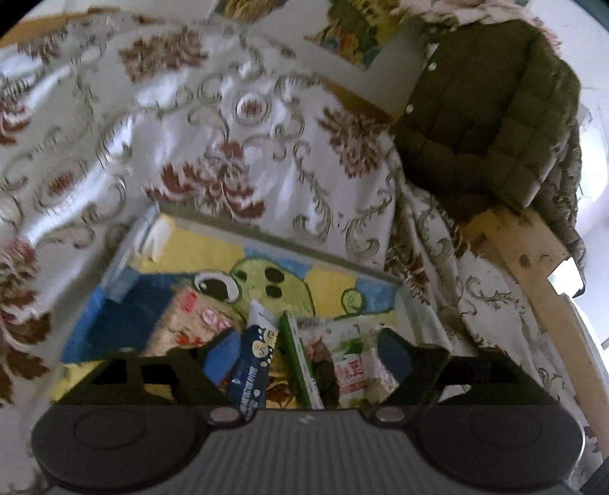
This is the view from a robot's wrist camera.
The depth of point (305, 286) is 34.9 centimetres.
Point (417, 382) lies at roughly 7.2 centimetres from the camera.
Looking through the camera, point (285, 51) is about 47.7 centimetres away.
